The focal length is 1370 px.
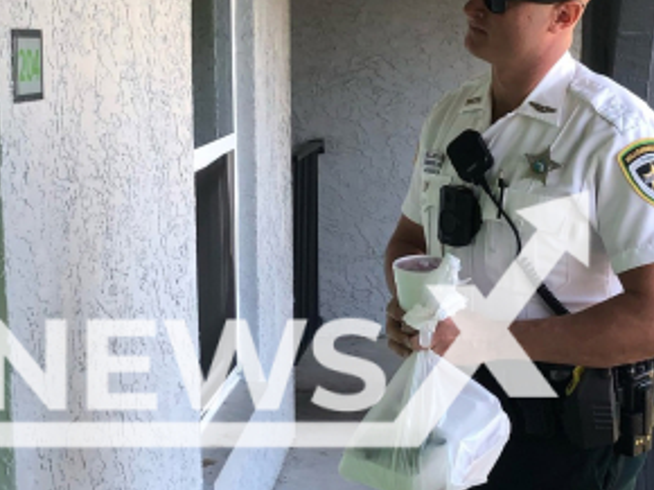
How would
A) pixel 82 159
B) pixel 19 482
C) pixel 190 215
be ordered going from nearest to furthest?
pixel 19 482 → pixel 82 159 → pixel 190 215

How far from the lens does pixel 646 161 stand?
216 centimetres

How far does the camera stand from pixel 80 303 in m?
2.48

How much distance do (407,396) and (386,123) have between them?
5997 mm

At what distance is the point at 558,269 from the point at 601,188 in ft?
0.52

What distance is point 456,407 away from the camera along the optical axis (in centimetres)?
214

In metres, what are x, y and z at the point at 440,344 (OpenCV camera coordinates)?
(0.18, 0.16, 2.15)

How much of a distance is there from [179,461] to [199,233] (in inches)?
35.1

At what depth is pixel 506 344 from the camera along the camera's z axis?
7.16 feet

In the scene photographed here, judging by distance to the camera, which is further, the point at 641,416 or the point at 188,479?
the point at 188,479

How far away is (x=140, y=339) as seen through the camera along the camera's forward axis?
2.94m

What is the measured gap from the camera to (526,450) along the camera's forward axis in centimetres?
226

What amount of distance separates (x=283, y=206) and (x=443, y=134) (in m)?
2.90

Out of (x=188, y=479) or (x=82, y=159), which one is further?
(x=188, y=479)

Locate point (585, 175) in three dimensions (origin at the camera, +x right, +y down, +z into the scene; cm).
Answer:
(41, -11, 220)

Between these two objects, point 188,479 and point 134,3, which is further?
point 188,479

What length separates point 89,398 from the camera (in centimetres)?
253

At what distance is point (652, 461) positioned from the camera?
398 cm

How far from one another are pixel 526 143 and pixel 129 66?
3.13 feet

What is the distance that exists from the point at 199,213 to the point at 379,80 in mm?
4183

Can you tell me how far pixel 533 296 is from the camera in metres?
2.26

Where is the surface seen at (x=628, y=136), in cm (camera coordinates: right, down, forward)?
(47, -17, 219)

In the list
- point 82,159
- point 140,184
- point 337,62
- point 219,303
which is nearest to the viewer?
point 82,159
